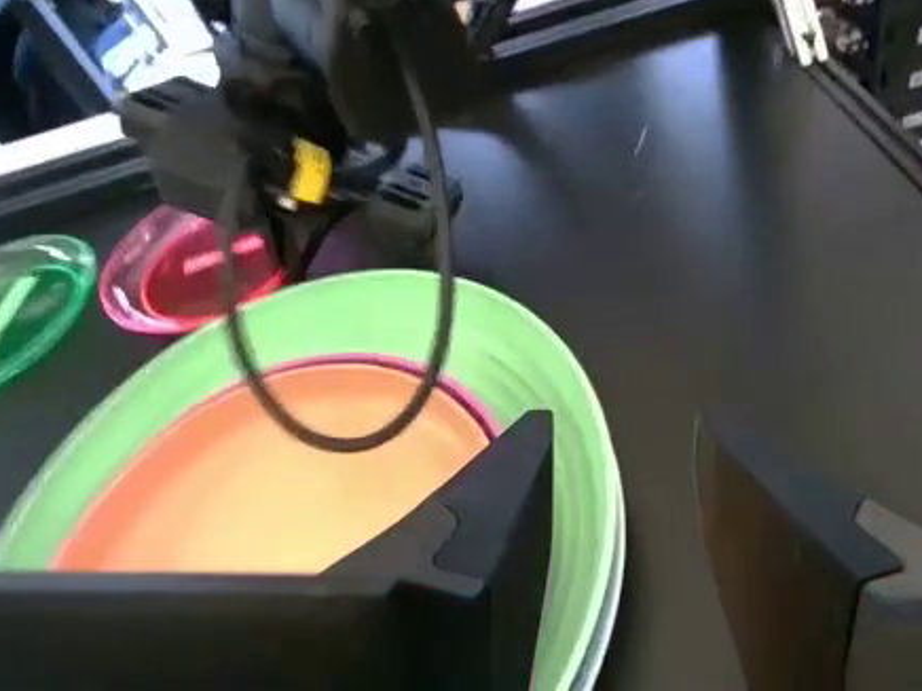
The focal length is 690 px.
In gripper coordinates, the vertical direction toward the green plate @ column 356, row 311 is down.
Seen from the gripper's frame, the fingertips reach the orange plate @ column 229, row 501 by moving 154 mm to the left, 121 mm down and 154 mm forward.
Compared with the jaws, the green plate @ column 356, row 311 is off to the left.
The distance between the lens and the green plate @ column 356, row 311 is 323 mm.
